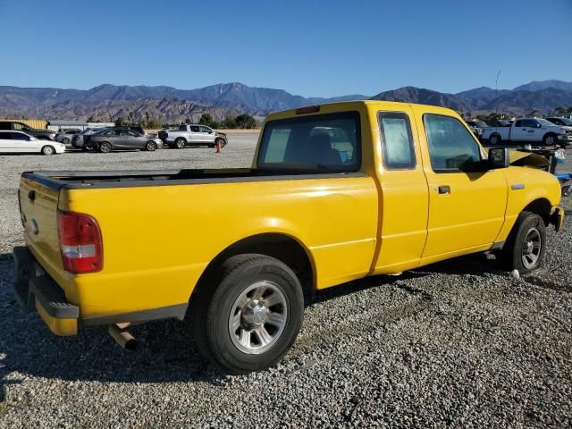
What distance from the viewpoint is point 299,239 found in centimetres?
318

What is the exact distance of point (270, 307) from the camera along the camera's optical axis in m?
3.20

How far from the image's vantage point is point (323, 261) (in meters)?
3.35

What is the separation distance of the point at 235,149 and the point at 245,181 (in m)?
25.9

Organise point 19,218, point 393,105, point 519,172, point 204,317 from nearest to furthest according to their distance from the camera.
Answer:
point 204,317
point 393,105
point 519,172
point 19,218

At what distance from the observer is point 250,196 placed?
9.64 ft

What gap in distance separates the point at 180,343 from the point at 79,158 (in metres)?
20.8

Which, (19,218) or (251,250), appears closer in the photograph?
(251,250)

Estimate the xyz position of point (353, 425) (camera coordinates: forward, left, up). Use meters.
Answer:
(2.53, -0.38, -1.21)

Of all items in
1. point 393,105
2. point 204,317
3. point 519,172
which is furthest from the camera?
point 519,172

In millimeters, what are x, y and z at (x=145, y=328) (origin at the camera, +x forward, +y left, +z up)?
(3795, 1204, -974)

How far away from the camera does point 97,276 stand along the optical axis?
8.09 feet

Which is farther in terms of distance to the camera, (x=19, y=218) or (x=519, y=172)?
(x=19, y=218)

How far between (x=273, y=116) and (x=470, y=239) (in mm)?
2428

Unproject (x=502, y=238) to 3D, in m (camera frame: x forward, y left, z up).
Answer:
(4.88, -2.38, -0.26)

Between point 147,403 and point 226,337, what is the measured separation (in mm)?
617

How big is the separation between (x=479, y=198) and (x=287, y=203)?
2.29m

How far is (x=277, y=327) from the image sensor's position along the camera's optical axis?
10.4 ft

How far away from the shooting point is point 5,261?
5.52 meters

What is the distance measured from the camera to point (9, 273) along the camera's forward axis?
505cm

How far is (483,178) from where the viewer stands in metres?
4.45

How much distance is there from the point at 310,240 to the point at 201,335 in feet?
3.30

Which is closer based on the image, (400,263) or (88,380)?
(88,380)
